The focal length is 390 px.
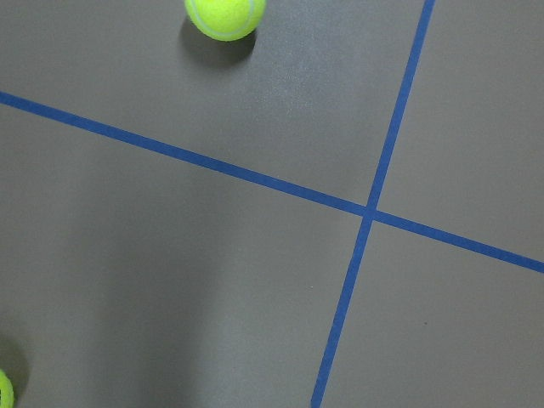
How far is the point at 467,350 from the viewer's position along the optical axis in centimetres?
37.8

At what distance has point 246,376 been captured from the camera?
0.357 m

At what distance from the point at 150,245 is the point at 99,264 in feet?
0.154

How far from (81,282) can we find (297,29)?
309 millimetres

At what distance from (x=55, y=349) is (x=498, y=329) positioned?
0.414 m

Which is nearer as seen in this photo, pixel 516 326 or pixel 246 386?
pixel 246 386

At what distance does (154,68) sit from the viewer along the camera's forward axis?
0.364 metres

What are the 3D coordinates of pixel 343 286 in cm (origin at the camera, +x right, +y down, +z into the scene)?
(6.8, 7.9, 37.0)

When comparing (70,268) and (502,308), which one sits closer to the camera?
(70,268)

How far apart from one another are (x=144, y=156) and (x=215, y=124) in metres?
0.071

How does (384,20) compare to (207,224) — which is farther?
(384,20)

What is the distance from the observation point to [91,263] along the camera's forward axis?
0.350m

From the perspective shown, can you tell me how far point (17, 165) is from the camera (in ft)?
1.142

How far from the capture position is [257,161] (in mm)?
369

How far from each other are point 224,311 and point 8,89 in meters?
0.279

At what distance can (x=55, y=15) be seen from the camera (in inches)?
14.10

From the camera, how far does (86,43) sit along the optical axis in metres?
0.359

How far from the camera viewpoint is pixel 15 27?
0.354 m

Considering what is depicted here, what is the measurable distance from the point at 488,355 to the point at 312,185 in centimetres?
23.9

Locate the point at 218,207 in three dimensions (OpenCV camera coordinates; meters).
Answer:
(-0.049, 0.005, 0.363)

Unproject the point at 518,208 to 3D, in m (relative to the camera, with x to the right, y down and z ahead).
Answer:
(0.246, 0.006, 0.391)
